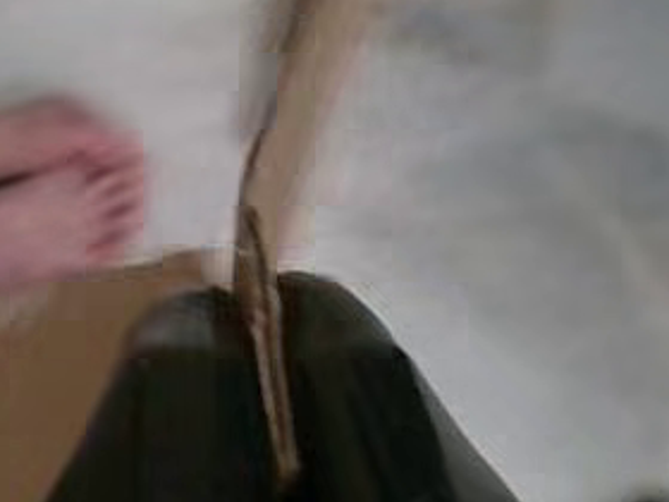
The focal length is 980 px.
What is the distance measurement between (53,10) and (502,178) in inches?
14.06

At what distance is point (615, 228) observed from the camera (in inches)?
26.42

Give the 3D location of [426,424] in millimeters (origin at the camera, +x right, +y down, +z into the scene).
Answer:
(6, 12, 71)

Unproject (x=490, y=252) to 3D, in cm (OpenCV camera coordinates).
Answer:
(10.2, 0.1, 67.5)

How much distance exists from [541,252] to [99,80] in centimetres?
33.9

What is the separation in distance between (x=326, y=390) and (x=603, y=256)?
0.623 m

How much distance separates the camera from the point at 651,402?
2.156 ft

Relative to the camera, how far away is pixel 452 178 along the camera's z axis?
681 millimetres

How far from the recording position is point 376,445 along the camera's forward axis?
0.221ft

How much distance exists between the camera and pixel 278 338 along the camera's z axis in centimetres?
8.1

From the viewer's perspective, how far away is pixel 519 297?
67.0 centimetres

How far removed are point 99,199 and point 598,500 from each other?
1.253 feet

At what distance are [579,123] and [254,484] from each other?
2.117 feet

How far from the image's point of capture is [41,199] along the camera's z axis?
0.638 metres

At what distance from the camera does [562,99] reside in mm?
683

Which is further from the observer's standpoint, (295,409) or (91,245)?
(91,245)

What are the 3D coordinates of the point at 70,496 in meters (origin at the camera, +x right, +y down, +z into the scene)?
(-0.018, 0.017, 0.064)

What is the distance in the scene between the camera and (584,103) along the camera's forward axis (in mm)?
682
